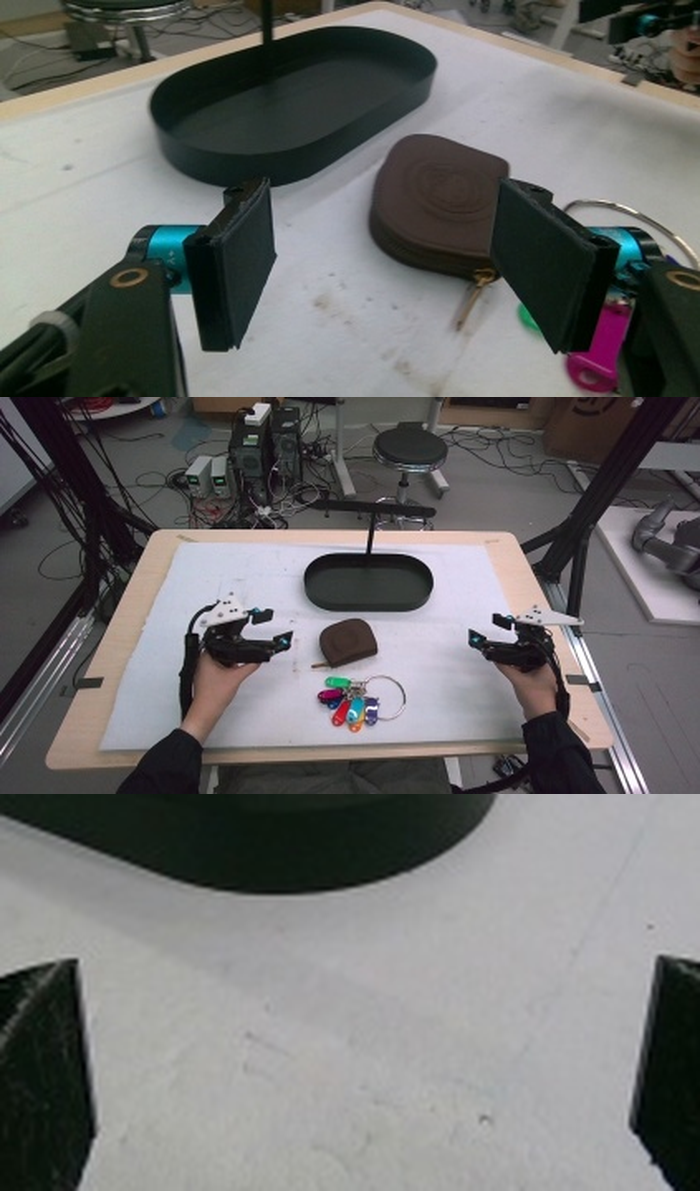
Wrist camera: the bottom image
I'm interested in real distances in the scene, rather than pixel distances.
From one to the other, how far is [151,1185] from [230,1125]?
0.023 meters

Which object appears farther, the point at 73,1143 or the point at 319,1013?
the point at 319,1013

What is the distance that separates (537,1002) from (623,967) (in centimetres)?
2.8

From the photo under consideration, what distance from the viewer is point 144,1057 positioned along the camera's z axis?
0.677ft

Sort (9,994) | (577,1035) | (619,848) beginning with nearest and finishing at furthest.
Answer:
(9,994) < (577,1035) < (619,848)

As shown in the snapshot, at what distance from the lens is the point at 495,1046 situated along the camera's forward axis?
8.22 inches

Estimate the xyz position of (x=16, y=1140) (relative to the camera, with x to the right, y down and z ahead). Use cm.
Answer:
(-3.6, 1.6, 8.5)

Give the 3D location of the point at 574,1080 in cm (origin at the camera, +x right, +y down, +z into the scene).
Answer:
(5.4, 2.2, 20.1)

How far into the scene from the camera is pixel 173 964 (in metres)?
0.232

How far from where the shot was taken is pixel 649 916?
0.245 meters

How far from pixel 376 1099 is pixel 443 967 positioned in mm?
50

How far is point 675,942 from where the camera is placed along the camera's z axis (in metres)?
0.237

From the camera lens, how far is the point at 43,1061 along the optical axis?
94mm

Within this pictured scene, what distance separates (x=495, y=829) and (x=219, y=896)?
0.095 m

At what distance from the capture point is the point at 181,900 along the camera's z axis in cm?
25.3

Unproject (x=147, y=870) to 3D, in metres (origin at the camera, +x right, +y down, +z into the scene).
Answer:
(-0.066, -0.039, 0.263)

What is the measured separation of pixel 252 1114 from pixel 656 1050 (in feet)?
0.352

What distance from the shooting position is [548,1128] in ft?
0.625

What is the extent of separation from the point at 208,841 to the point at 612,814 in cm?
13.7

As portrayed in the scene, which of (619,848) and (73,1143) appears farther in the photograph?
(619,848)

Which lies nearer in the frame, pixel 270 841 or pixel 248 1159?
pixel 248 1159

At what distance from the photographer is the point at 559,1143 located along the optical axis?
18.8 cm

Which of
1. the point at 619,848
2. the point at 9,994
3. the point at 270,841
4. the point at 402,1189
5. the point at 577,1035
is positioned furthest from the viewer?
the point at 619,848
